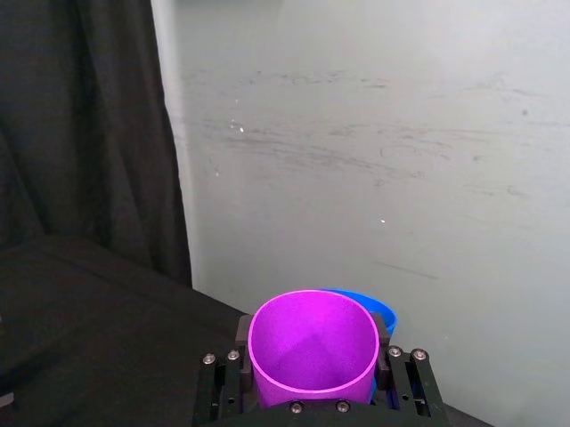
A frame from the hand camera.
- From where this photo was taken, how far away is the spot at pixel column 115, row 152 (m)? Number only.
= 0.766
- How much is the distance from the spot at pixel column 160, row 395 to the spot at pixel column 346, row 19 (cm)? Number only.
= 58.3
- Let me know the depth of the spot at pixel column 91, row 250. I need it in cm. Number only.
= 65.6
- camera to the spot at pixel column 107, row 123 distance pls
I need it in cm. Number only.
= 73.8
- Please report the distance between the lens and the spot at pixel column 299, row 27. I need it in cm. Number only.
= 59.8
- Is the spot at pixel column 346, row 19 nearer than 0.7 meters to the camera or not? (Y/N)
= Y
